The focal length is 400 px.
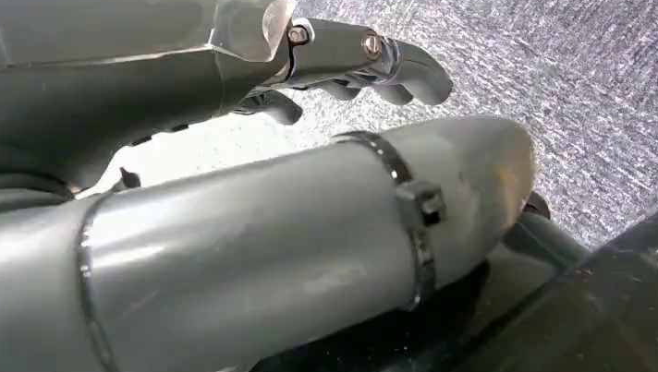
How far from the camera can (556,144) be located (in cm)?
51.5

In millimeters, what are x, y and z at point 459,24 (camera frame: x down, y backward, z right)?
(-261, -638, 212)

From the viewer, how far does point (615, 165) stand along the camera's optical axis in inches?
18.26

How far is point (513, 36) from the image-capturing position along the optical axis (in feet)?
1.87

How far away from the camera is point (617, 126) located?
46.5cm

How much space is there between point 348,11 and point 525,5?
14.96 inches

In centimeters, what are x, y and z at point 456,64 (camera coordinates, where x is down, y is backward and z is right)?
(-19.7, -63.6, 20.7)

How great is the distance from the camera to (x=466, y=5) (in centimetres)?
63.3

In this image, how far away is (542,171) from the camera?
20.81 inches

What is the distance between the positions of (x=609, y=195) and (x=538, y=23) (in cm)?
25.7

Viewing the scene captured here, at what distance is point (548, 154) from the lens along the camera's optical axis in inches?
20.59

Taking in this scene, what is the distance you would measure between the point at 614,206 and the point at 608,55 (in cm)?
18.8

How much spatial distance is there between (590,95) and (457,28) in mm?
241

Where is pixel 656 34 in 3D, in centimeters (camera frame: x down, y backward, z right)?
(-17.7, -44.2, 38.1)

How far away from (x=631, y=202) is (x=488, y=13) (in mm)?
344

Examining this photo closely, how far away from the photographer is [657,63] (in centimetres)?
43.9

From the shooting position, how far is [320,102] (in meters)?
0.88
